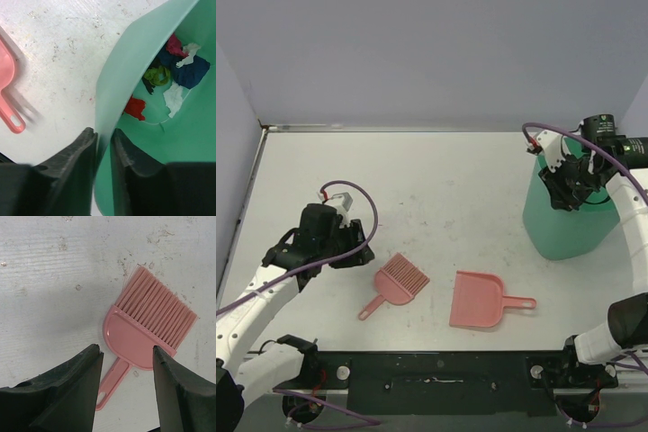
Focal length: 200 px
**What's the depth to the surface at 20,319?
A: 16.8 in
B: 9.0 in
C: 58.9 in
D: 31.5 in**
B

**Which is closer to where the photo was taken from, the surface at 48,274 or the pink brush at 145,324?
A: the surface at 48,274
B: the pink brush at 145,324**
A

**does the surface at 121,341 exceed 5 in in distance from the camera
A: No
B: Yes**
B

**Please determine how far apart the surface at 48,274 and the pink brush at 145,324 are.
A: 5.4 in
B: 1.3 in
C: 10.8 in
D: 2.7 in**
A

